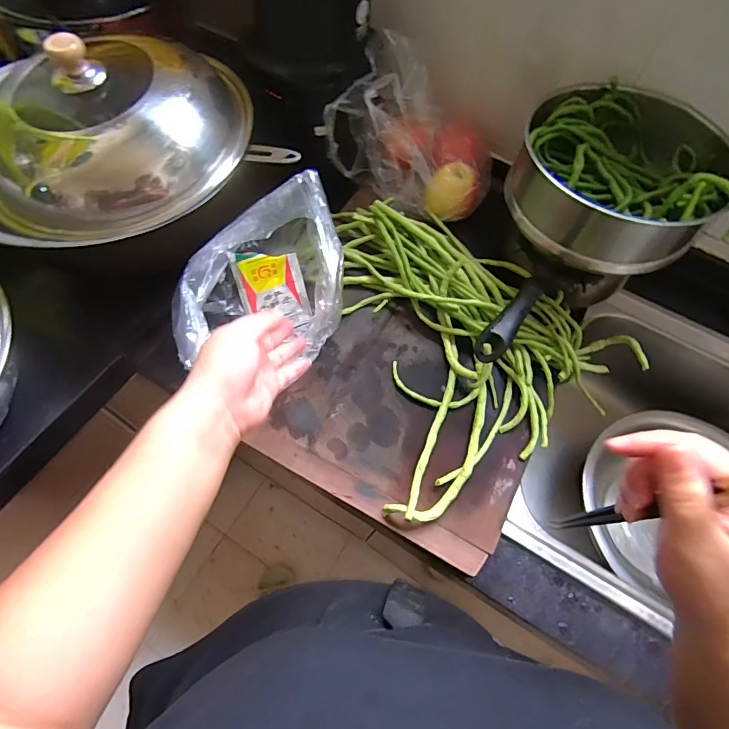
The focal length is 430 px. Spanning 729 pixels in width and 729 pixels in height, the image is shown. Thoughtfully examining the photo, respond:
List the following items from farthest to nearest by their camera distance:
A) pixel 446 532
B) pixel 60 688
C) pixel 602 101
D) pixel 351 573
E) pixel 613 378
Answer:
1. pixel 351 573
2. pixel 613 378
3. pixel 602 101
4. pixel 446 532
5. pixel 60 688

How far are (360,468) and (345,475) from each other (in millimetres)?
19

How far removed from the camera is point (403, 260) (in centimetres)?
57.6

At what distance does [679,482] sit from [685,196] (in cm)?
34.9

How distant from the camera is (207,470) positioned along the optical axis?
297mm

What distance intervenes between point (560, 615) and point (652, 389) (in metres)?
0.436

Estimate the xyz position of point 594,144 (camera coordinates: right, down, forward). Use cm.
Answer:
(27.0, -25.8, 50.5)

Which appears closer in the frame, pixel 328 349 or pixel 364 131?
pixel 328 349

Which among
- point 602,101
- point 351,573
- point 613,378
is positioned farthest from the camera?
point 351,573

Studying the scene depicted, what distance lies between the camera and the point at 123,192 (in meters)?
0.507

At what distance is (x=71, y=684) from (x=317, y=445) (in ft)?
0.978

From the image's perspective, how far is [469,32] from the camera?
0.628m

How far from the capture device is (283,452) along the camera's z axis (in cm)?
49.3

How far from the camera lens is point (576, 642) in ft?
1.487

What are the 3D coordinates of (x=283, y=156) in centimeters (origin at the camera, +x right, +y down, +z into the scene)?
(-9.3, -23.8, 49.3)

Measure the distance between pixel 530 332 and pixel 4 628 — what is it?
54.0 cm

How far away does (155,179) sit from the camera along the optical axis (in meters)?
0.513

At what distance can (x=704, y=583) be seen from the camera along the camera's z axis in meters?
0.222

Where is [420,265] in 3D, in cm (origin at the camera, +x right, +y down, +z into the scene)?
(7.5, -13.3, 57.9)

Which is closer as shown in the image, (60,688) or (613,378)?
(60,688)

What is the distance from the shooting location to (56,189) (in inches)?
19.07

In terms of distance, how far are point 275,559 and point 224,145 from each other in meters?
1.058

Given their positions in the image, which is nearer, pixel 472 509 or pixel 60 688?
pixel 60 688
